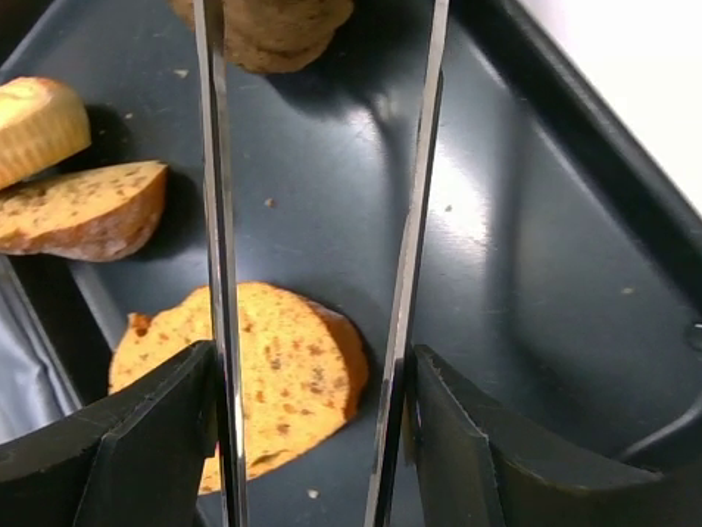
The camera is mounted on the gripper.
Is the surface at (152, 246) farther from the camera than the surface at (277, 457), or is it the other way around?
The surface at (152, 246) is more distant.
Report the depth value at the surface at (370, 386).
Depth: 22.5 cm.
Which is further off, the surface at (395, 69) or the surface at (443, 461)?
The surface at (395, 69), by depth.
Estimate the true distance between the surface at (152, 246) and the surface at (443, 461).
Straight line: 20.0 cm.
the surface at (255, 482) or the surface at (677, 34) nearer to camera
The surface at (677, 34) is nearer the lens.
